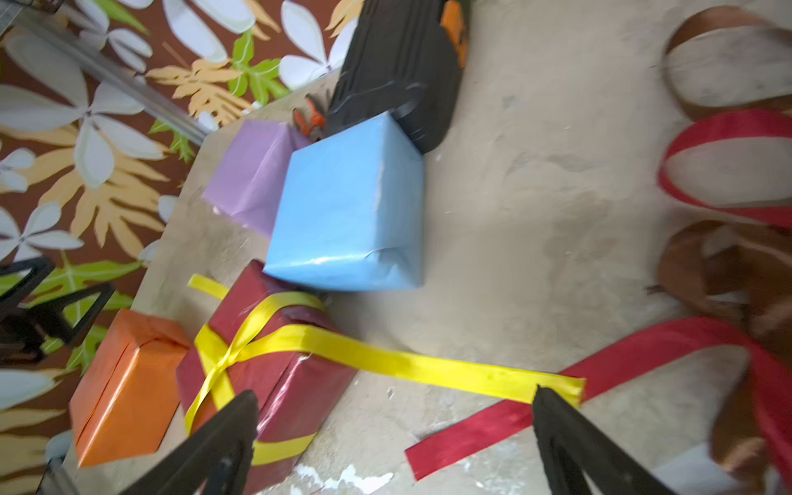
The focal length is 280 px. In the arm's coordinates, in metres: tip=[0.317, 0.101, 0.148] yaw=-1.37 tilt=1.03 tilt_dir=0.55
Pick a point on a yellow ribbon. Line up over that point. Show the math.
Yellow ribbon: at (501, 382)
Spot straight below the gripper: (490, 403)
Error right in the picture ~ 0.010 m
Error up in the picture ~ 0.012 m
Picture right, in the arm's axes = (cos(yaw), sin(yaw)) = (cos(-1.37), sin(-1.37)) = (0.199, -0.980)
Picture up, in the arm's axes = (-sin(yaw), cos(yaw)) = (0.980, 0.199)
Move = error right * picture right + error up * picture up = 0.010 * (0.199, -0.980) + 0.012 * (0.980, 0.199) = (0.014, -0.007) m
Goal = tip + move = (0.317, 0.101) + (0.014, -0.007) = (0.331, 0.094) m
Length of the move = sqrt(0.014**2 + (-0.007)**2) = 0.016 m
Lined up already (within 0.02 m)? 0.016 < 0.02, so yes
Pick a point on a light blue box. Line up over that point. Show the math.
Light blue box: at (347, 236)
Spot straight below the gripper: (490, 403)
Error right in the picture ~ -0.075 m
Error up in the picture ~ 0.108 m
Picture right, in the arm's axes = (cos(yaw), sin(yaw)) = (cos(-1.37), sin(-1.37)) = (0.199, -0.980)
Picture up, in the arm's axes = (-sin(yaw), cos(yaw)) = (0.980, 0.199)
Move = error right * picture right + error up * picture up = -0.075 * (0.199, -0.980) + 0.108 * (0.980, 0.199) = (0.091, 0.095) m
Goal = tip + move = (0.317, 0.101) + (0.091, 0.095) = (0.408, 0.196) m
Length of the move = sqrt(0.091**2 + 0.095**2) = 0.132 m
Lined up already (within 0.02 m)? 0.132 >= 0.02, so no
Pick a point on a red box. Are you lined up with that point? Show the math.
Red box: at (298, 384)
Spot straight below the gripper: (490, 403)
Error right in the picture ~ -0.126 m
Error up in the picture ~ 0.010 m
Picture right, in the arm's axes = (cos(yaw), sin(yaw)) = (cos(-1.37), sin(-1.37)) = (0.199, -0.980)
Picture up, in the arm's axes = (-sin(yaw), cos(yaw)) = (0.980, 0.199)
Move = error right * picture right + error up * picture up = -0.126 * (0.199, -0.980) + 0.010 * (0.980, 0.199) = (-0.015, 0.125) m
Goal = tip + move = (0.317, 0.101) + (-0.015, 0.125) = (0.302, 0.226) m
Length of the move = sqrt((-0.015)**2 + 0.125**2) = 0.126 m
Lined up (within 0.02 m)? 0.126 >= 0.02, so no
